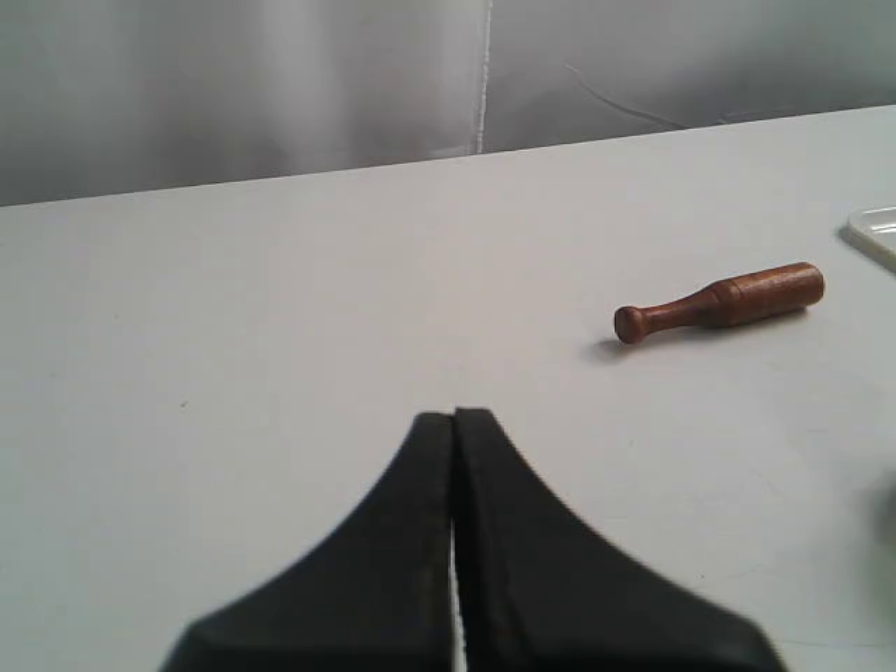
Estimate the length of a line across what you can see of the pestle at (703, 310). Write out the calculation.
True size ≈ 13.5 cm
Edges: (615, 332), (824, 280)
Apparent size = √((824 − 615)² + (332 − 280)²) = 215 px
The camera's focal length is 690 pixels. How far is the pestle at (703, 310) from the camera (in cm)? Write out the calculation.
Distance = focal length × true size / apparent size = 690 × 13.5 / 215 = 43.3 cm
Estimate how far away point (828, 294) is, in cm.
45.4
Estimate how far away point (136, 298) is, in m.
0.517
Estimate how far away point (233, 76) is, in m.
0.632
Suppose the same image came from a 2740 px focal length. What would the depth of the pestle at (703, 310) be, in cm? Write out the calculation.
Distance = focal length × true size / apparent size = 2740 × 13.5 / 215 = 172.0 cm
